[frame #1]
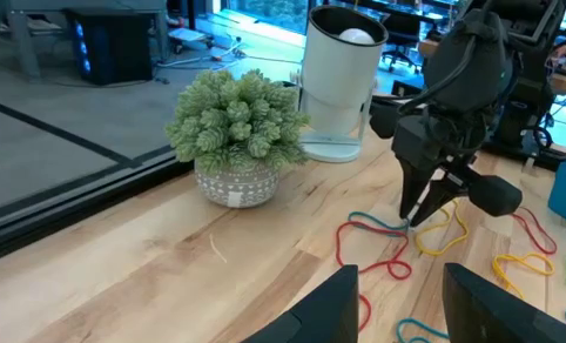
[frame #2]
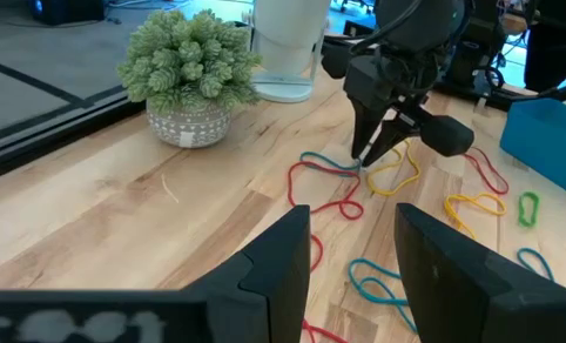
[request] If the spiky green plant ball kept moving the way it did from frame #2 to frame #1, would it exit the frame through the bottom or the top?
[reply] the bottom
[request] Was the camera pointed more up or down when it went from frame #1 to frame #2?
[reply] down
